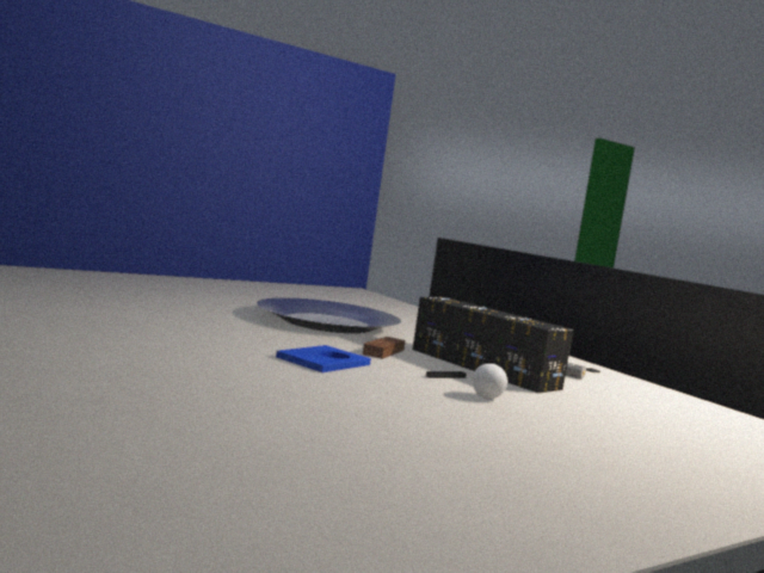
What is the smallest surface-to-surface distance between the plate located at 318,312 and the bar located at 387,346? 4.1 cm
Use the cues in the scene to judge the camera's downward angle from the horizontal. 6 degrees
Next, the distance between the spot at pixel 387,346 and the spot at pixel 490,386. 21.4 cm
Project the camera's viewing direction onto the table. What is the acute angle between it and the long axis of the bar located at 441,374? 60 degrees
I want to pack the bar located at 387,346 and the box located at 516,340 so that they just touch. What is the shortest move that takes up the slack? 1.9 cm
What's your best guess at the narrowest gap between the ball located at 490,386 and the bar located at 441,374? 6.7 cm
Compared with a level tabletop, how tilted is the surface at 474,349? 90 degrees
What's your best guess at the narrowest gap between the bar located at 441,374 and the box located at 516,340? 4.6 cm
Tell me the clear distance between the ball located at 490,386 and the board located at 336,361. 15.2 cm
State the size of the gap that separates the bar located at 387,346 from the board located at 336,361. 4.1 cm
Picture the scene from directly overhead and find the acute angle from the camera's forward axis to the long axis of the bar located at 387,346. 21 degrees
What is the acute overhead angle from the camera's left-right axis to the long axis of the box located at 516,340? 48 degrees
